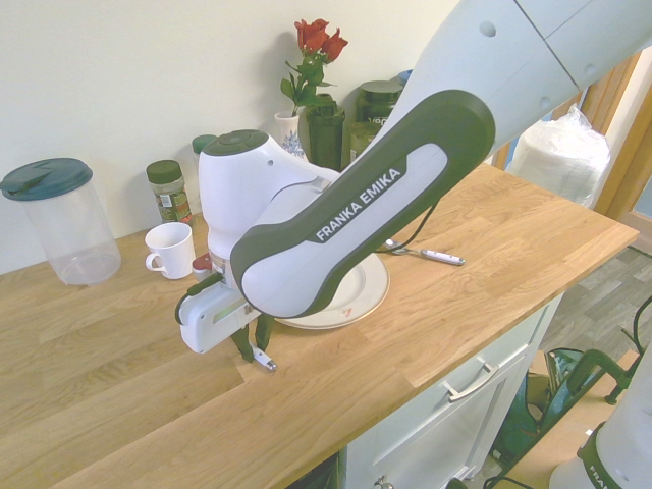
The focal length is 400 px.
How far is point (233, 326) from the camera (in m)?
0.52
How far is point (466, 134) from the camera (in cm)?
26.2
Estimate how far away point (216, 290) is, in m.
0.48
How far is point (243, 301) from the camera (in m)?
0.52
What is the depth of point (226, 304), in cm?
49.1
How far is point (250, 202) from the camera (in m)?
0.41
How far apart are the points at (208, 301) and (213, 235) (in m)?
0.08
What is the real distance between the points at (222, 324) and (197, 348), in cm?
4.1
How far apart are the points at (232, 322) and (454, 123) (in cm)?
37.2
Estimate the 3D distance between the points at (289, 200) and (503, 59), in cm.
20.9
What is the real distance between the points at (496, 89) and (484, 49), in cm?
2.6
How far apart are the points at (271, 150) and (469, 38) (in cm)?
20.8
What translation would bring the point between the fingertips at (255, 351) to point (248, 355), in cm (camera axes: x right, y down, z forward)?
-0.5, -0.4, -3.3
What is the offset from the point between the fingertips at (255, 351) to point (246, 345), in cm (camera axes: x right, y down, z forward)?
-0.5, -2.2, -4.8
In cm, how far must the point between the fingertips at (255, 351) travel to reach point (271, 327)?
5.4
